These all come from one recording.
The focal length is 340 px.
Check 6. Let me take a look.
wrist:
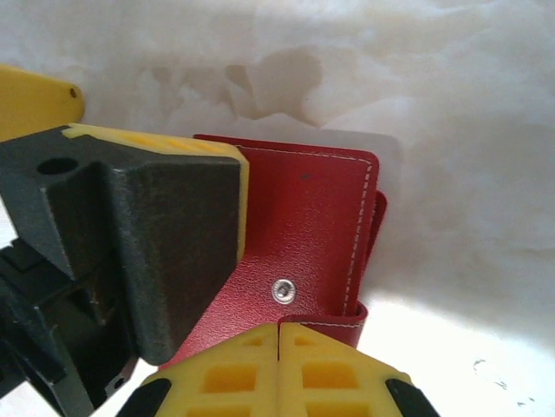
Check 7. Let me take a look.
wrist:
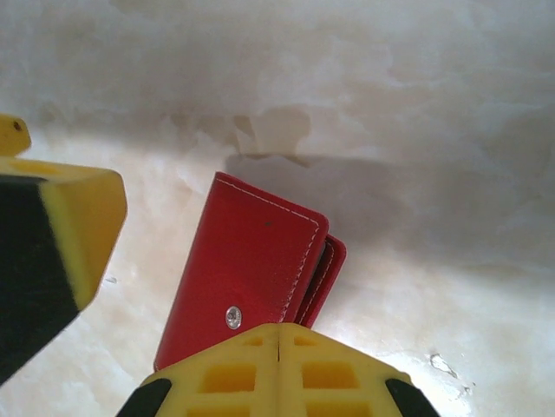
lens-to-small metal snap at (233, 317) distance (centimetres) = 13.8
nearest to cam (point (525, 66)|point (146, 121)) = point (525, 66)
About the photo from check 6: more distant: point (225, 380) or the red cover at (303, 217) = red cover at (303, 217)
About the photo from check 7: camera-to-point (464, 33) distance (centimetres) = 13.8
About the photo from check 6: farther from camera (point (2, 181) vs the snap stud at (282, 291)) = snap stud at (282, 291)
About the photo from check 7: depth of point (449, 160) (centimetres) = 14.2
